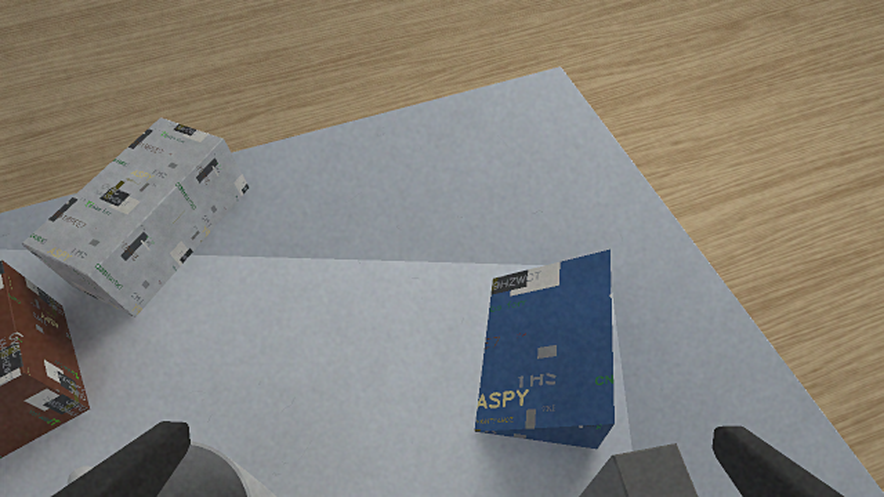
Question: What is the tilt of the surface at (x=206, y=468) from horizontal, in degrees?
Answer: about 88 deg

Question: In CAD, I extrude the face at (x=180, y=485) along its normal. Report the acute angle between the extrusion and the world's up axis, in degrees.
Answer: about 87 deg

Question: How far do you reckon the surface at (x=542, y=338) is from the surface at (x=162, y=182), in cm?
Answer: about 26.6 centimeters

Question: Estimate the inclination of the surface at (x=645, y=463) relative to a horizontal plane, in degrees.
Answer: about 0 deg

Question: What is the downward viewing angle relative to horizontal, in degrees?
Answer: about 55 deg

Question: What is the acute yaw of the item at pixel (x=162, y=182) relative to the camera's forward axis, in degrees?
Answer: about 30 deg

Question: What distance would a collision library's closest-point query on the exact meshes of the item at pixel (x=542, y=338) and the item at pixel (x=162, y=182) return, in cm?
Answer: about 20.7 centimeters

